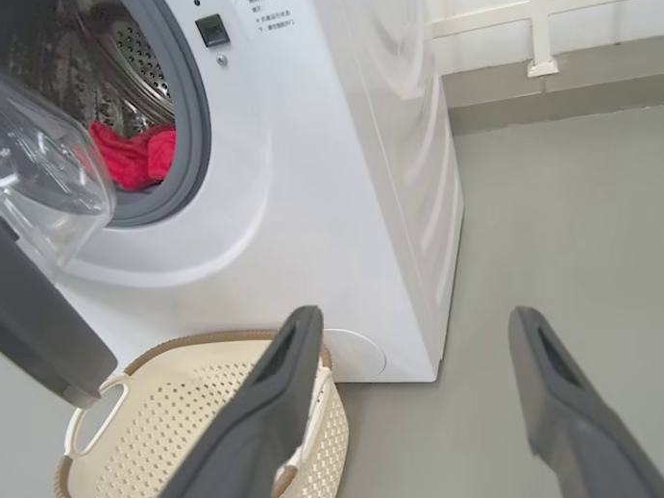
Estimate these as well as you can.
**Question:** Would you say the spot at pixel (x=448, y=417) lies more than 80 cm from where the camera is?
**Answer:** No.

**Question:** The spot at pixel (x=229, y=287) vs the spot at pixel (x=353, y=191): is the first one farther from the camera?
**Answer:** Yes.

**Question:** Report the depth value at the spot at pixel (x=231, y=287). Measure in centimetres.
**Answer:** 54.4 cm.

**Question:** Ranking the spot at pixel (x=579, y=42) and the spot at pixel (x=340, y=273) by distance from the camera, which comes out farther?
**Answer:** The spot at pixel (x=579, y=42).

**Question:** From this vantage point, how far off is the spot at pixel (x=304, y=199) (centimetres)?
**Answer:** 43.1 cm.

